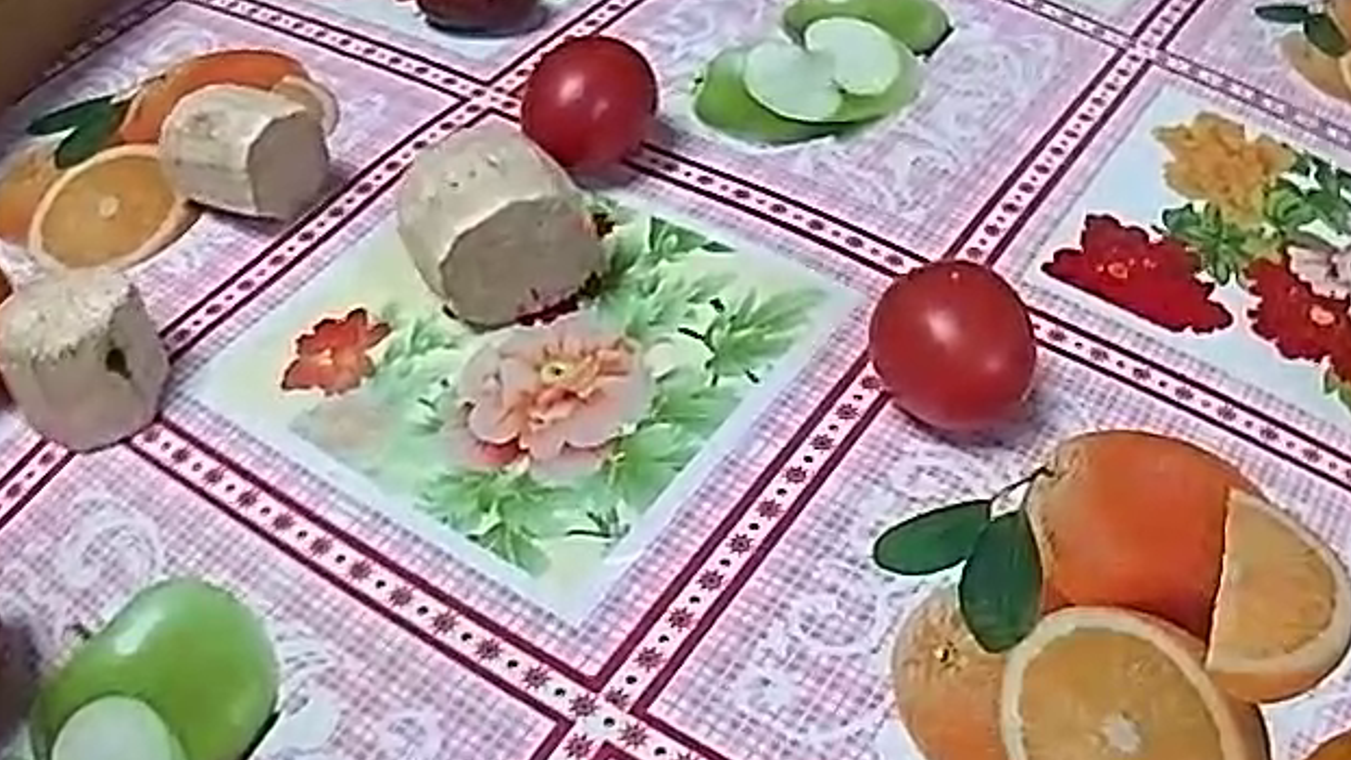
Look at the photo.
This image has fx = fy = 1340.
Down or up in the picture: which way must the red tomato at (945, 331) go to end up at the orange at (1128, 741)?
=> down
Does the red tomato at (945, 331) measure under 4 centimeters across? Answer yes or no.
=> yes
